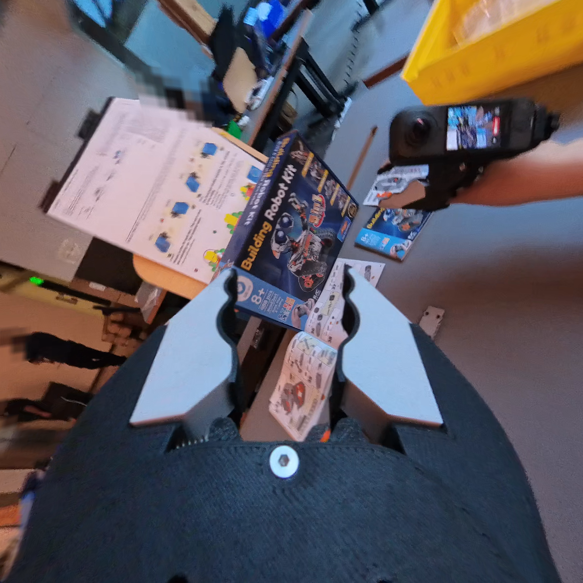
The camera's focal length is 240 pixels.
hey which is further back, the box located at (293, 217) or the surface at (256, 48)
The surface at (256, 48)
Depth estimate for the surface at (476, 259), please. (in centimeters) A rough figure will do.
About 35 cm
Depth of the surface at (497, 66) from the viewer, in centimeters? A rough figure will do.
About 39 cm
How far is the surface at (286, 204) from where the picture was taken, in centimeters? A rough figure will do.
About 44 cm
